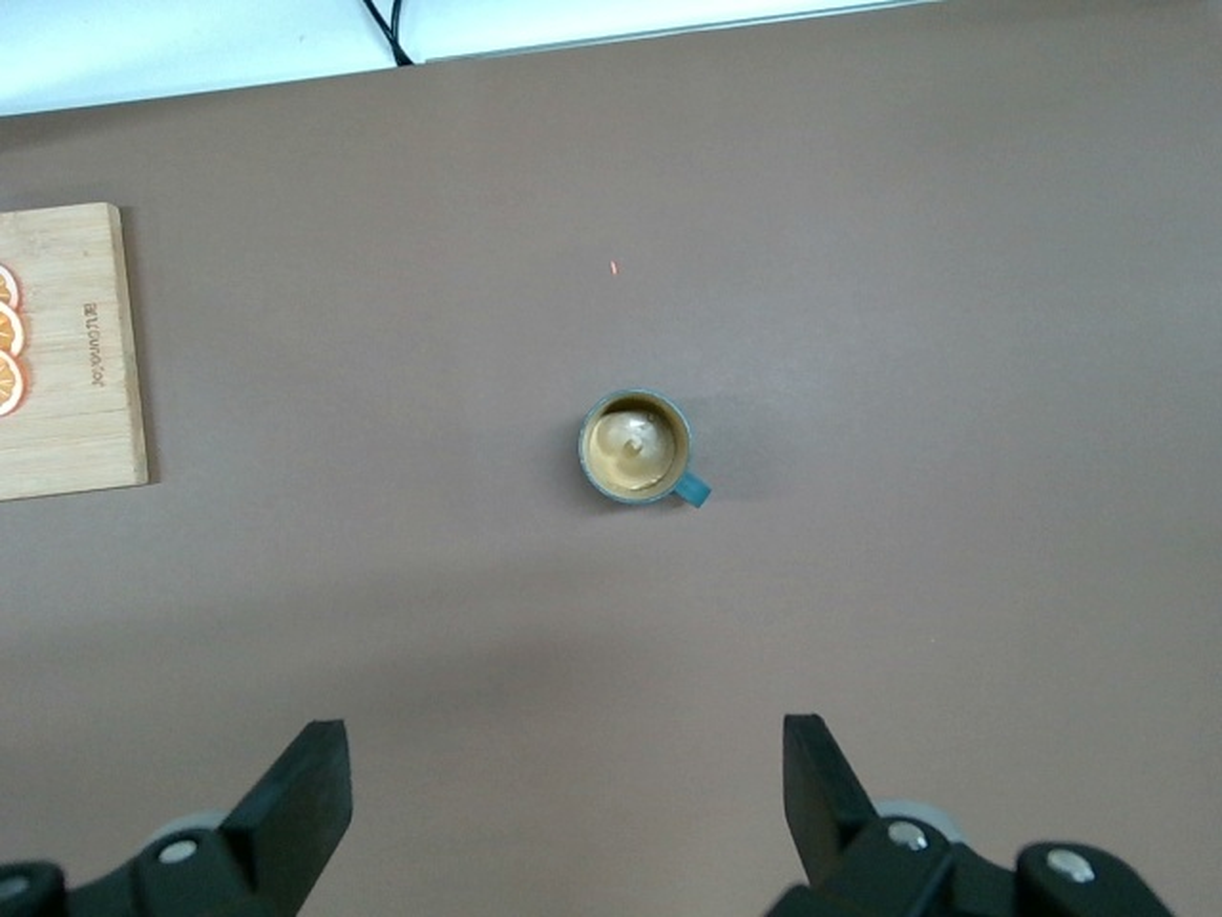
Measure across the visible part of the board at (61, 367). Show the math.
Physical span ≈ 24.0 cm
Opposite edges: (45, 208), (75, 491)
Span in pixels = √((75 - 45)² + (491 - 208)²) = 285 px
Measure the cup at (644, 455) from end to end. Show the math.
Physical span ≈ 9.2 cm
Opposite edges: (642, 502), (648, 389)
Span in pixels = √((648 - 642)² + (502 - 389)²) = 113 px
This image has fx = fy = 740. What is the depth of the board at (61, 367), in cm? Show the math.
Depth = focal length × physical span / span in pixels = 740 × 24.0 / 285 = 62.3 cm
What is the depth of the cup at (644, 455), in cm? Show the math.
Depth = focal length × physical span / span in pixels = 740 × 9.2 / 113 = 60.2 cm
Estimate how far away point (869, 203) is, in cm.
62.6
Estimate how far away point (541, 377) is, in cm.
63.2
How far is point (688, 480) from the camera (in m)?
0.610
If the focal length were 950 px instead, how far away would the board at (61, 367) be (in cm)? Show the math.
Depth = focal length × physical span / span in pixels = 950 × 24.0 / 285 = 80.0 cm
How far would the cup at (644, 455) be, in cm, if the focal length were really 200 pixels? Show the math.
Depth = focal length × physical span / span in pixels = 200 × 9.2 / 113 = 16.3 cm
